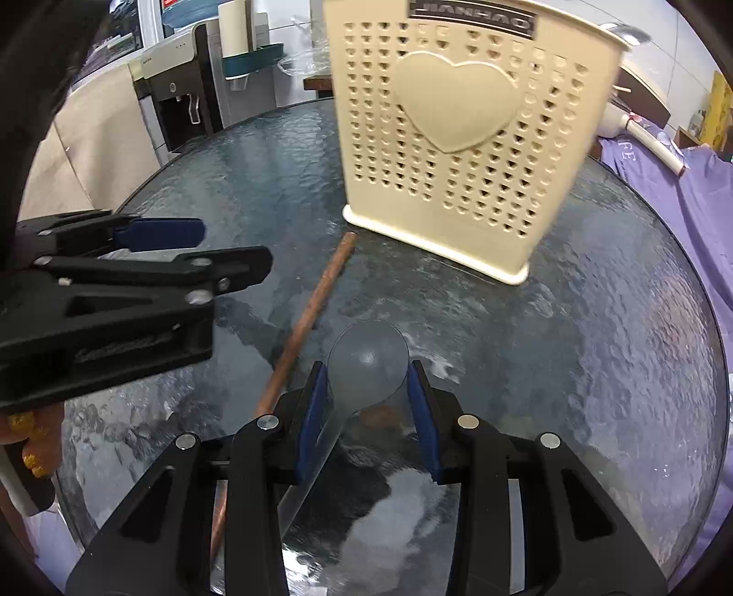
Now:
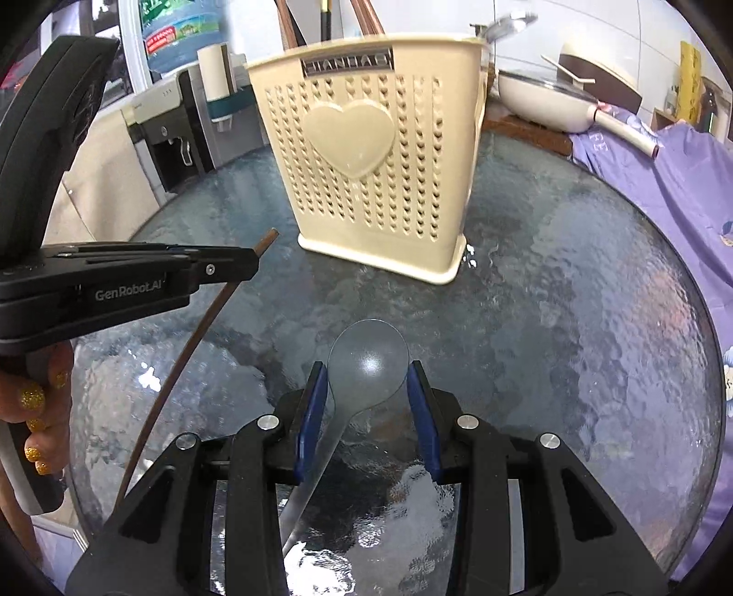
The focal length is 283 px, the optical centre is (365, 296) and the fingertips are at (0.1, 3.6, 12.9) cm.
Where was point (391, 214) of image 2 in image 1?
[479, 200]
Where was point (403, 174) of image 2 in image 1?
[509, 158]
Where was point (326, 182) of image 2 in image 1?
[403, 149]
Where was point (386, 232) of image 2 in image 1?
[466, 220]
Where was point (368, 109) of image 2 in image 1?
[490, 73]
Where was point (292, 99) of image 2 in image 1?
[384, 41]
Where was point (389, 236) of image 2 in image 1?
[467, 225]
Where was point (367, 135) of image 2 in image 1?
[481, 103]
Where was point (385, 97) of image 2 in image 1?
[515, 67]
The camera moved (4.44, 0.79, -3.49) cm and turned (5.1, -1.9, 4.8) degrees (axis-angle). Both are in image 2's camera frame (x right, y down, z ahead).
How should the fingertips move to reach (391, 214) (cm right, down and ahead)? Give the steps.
Match in image 1: (479, 200)
Lens distortion: too large to triangulate
Estimated depth ≈ 17.1 cm
Right of the camera = (x - centre x) * depth / focal length = (391 - 365) * 17.1 / 283 = 1.6 cm
Down from the camera = (y - centre y) * depth / focal length = (214 - 296) * 17.1 / 283 = -5.0 cm
Offset = (right, down, depth) - fingertips = (1.6, -5.0, 17.1) - (0.1, 3.6, 12.9) = (1.5, -8.6, 4.2) cm
Would the fingertips close on that exact spot? no
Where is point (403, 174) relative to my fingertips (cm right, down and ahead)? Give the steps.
Match in image 1: (509, 158)
Lens distortion: too large to triangulate
Estimated depth ≈ 14.6 cm
Right of the camera ≈ 2.1 cm
Down from the camera ≈ -6.8 cm
Offset = (right, down, depth) - fingertips = (2.1, -6.8, 14.6) - (0.1, 3.6, 12.9) = (2.0, -10.4, 1.7) cm
Would the fingertips close on that exact spot? no
